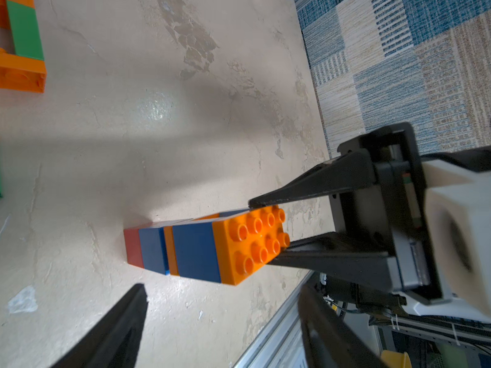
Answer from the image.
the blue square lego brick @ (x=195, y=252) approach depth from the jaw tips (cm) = 3.1
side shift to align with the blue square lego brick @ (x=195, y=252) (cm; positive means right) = -1.7
